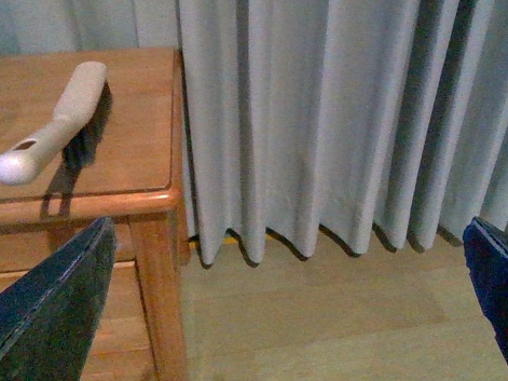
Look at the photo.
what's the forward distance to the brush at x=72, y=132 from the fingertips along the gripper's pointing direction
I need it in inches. About 9.8 in.
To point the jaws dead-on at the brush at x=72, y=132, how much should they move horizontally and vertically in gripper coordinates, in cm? 16.5 cm to the left / 11.5 cm down.
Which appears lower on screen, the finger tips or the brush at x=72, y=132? The finger tips.
